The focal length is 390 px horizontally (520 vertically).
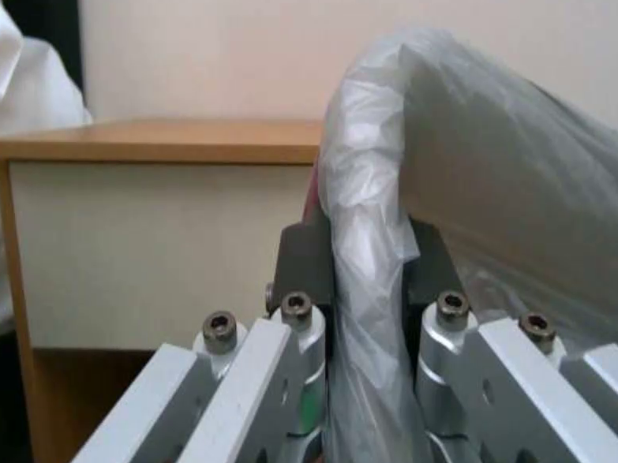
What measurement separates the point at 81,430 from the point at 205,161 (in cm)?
33.2

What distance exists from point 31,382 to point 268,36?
48.5 centimetres

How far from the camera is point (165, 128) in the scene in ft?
1.613

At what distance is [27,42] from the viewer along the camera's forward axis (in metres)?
0.537

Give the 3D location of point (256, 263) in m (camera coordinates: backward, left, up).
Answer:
(-0.376, 0.050, -0.023)

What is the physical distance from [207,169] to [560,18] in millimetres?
624

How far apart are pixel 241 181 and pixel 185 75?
14.78 inches

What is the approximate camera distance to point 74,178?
35.9 centimetres

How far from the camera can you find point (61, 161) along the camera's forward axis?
0.355 metres

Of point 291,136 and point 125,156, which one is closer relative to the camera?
point 125,156

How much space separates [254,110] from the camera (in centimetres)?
66.4

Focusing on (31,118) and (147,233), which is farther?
(31,118)

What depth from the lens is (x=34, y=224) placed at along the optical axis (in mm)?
371

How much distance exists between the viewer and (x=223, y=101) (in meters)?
0.663

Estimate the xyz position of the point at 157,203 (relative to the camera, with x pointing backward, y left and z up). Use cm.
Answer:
(-36.2, 14.1, 2.0)

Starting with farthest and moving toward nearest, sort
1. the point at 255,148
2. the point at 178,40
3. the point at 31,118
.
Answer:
the point at 178,40 > the point at 31,118 > the point at 255,148

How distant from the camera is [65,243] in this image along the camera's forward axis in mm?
374

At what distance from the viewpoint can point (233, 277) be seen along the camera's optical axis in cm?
37.9

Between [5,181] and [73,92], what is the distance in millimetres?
302

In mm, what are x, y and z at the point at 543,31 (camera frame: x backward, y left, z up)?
(-626, -396, 254)

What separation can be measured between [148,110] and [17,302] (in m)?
0.349

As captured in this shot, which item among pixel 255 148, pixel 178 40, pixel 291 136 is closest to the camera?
pixel 255 148

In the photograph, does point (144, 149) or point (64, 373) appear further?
point (64, 373)
